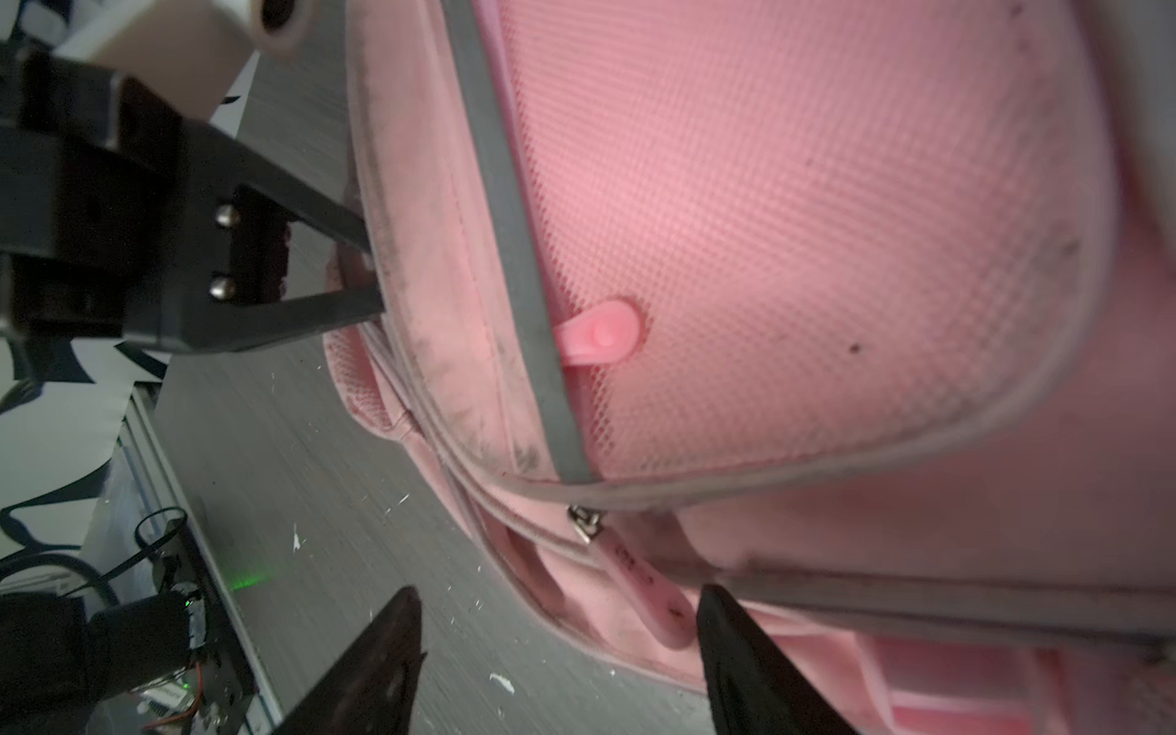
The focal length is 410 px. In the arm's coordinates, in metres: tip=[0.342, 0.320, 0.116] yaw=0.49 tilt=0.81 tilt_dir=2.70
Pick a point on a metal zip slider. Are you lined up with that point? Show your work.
Metal zip slider: at (663, 608)
Where the gripper would land if lowered vertically: (598, 580)
Gap right in the picture: about 0.016 m
Gap up in the picture: about -0.006 m
Picture right, in the arm's axes = (cos(yaw), sin(yaw)) = (cos(0.49), sin(0.49)) = (0.882, 0.471)
Picture up, in the arm's axes = (-sin(yaw), cos(yaw)) = (-0.471, 0.882)
Move = gap right * picture right + gap up * picture up = 0.016 * (0.882, 0.471) + (-0.006) * (-0.471, 0.882) = (0.017, 0.002) m
New position = tip + move = (0.342, 0.320) + (0.017, 0.002) = (0.359, 0.322) m
Distance to move = sqrt(0.017^2 + 0.002^2) = 0.017 m
Lined up (within 0.02 m)? 0.017 < 0.02, so yes
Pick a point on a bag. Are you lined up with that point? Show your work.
Bag: at (769, 264)
Where the gripper would land if lowered vertically: (598, 580)
Gap right in the picture: about 0.048 m
Gap up in the picture: about 0.065 m
Picture right, in the arm's axes = (cos(yaw), sin(yaw)) = (cos(0.49), sin(0.49)) = (0.882, 0.471)
Picture up, in the arm's axes = (-sin(yaw), cos(yaw)) = (-0.471, 0.882)
Move = gap right * picture right + gap up * picture up = 0.048 * (0.882, 0.471) + 0.065 * (-0.471, 0.882) = (0.012, 0.080) m
New position = tip + move = (0.342, 0.320) + (0.012, 0.080) = (0.354, 0.400) m
Distance to move = sqrt(0.012^2 + 0.080^2) = 0.081 m
Lined up (within 0.02 m)? 0.081 >= 0.02, so no
